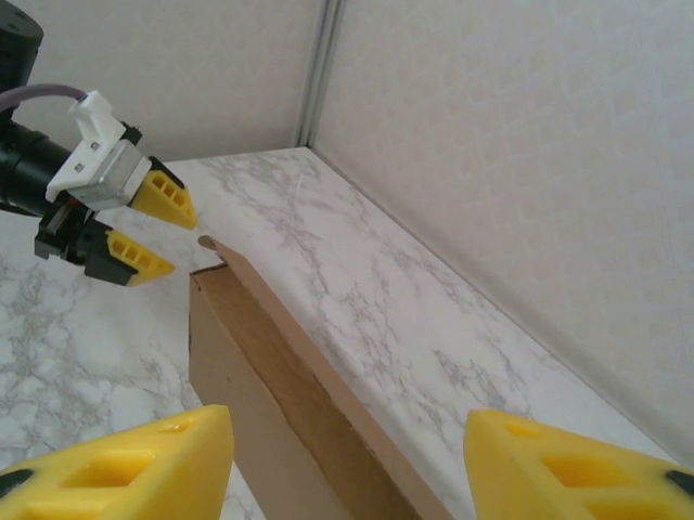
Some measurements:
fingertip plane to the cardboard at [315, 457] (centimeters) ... 12
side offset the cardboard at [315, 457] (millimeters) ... 21 left
